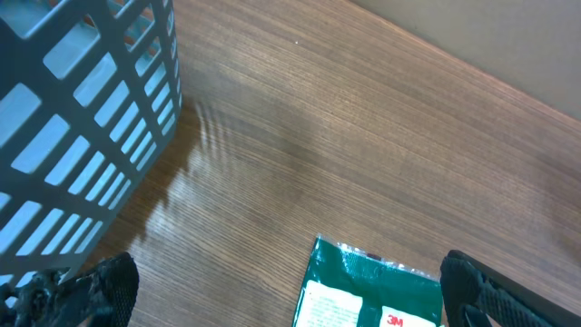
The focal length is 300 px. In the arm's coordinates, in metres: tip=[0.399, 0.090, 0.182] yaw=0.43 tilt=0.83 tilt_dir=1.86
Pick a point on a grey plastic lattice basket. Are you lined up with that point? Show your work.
Grey plastic lattice basket: at (92, 95)
Spot straight below the gripper: (258, 274)
Gap right in the image ≈ -0.095 m
Gap up in the image ≈ 0.081 m
Image right, in the arm's axes = (cos(yaw), sin(yaw)) = (cos(0.43), sin(0.43)) = (0.909, 0.417)
Image up, in the arm's axes = (-sin(yaw), cos(yaw)) = (-0.417, 0.909)
Move = gap right * image right + gap up * image up = -0.095 * (0.909, 0.417) + 0.081 * (-0.417, 0.909) = (-0.120, 0.034) m
New position = tip + move = (0.399, 0.090) + (-0.120, 0.034) = (0.279, 0.124) m
Length of the move = sqrt((-0.120)^2 + 0.034^2) = 0.125 m
Lined up (within 0.02 m)? 0.125 >= 0.02, so no
